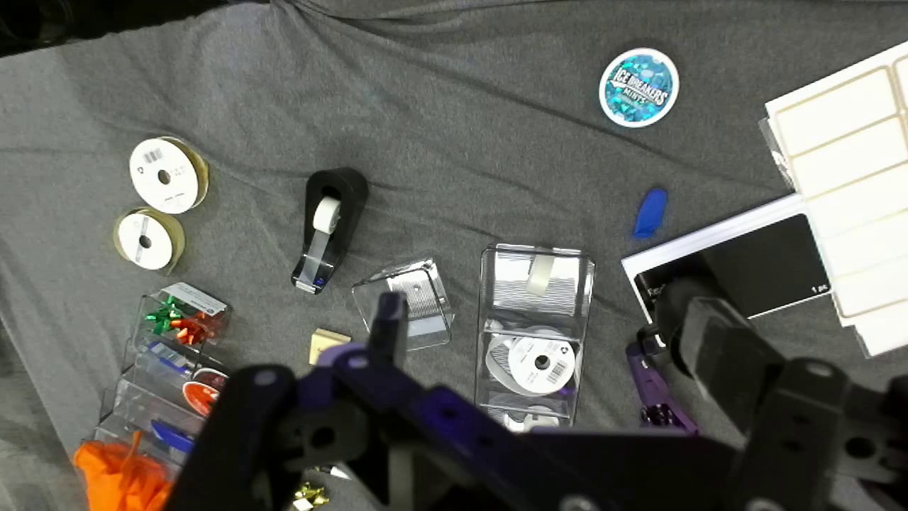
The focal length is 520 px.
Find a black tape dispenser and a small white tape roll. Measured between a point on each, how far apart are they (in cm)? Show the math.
Black tape dispenser: pixel (335, 187), depth ≈ 60.7 cm
Small white tape roll: pixel (326, 217), depth ≈ 62.0 cm
Gap across the image ≈ 3.7 cm
Depth gap = 62.0 - 60.7 = 1.3 cm
Distance = √(gap across the image² + depth gap²) = √(3.7² + 1.3²) = 3.9 cm
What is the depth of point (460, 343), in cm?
71.8
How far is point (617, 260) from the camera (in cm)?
63.2
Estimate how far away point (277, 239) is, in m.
0.715
